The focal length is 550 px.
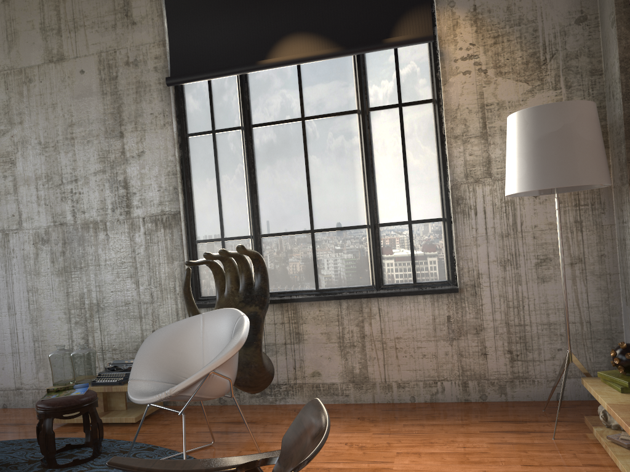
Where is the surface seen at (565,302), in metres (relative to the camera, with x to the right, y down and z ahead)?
(1.78, 0.35, 3.88)

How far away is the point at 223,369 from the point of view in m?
3.47

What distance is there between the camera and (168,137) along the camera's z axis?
5227 millimetres

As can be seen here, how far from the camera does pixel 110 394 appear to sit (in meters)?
5.02

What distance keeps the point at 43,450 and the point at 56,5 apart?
4273mm

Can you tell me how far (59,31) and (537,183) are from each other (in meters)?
4.79

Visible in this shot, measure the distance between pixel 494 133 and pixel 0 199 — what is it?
494 cm

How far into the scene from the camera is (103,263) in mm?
5431

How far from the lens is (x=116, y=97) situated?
5345 millimetres

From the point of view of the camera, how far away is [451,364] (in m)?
4.66

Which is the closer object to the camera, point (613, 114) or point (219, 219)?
point (613, 114)

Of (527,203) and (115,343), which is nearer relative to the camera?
(527,203)

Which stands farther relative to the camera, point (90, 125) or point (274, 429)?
point (90, 125)

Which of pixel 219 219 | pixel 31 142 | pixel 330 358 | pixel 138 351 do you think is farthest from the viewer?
pixel 31 142

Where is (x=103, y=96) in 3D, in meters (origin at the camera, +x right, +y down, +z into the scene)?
(-2.08, -1.55, 5.38)

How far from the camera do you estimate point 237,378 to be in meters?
4.50

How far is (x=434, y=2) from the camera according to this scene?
468 centimetres

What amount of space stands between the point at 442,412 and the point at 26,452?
330 cm

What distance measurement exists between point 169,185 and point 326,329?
6.69 ft

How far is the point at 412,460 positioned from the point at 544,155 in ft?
7.14

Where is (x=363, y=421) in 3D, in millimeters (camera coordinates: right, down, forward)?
(386, 1341, 4356)

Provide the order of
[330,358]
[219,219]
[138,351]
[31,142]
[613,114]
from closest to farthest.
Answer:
1. [138,351]
2. [613,114]
3. [330,358]
4. [219,219]
5. [31,142]

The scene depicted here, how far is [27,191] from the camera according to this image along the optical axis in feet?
18.4
